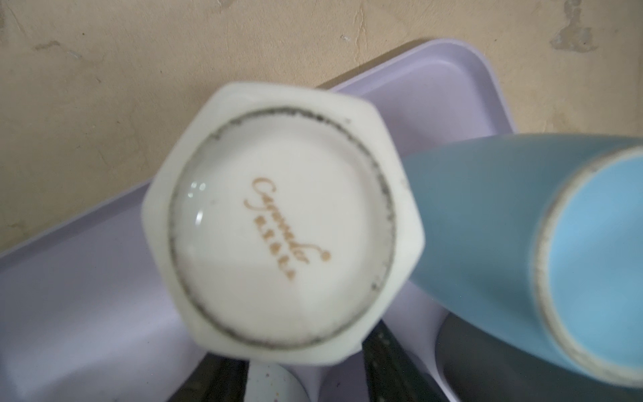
To close the gap between the light blue mug at (521, 244) and the white six-sided mug at (278, 222) by moving only the light blue mug at (521, 244), which way should the arm slide it in the image, right or left?
(1) right
(2) left

(2)

Would pulling the white six-sided mug at (278, 222) toward the light blue mug at (521, 244) mean dragging it to the left in the image?
(1) no
(2) yes

(1)

